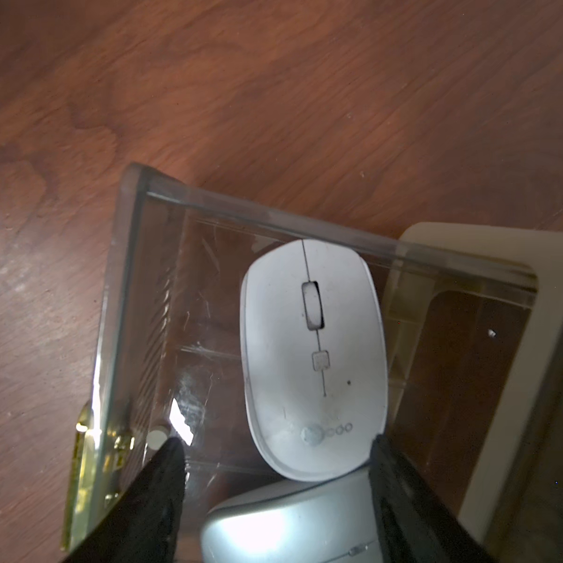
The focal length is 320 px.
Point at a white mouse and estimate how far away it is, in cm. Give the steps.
Location: (315, 370)
Endpoints: (243, 366), (385, 354)
Size in the image = √((385 − 243)² + (366 − 354)²) = 143 px
Real size ≈ 5.0 cm
Depth = focal length × real size ÷ size in the image = 320 × 5.0 ÷ 143 = 11.2 cm
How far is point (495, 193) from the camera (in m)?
0.168
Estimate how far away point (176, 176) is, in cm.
13.5
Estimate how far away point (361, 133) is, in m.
0.147
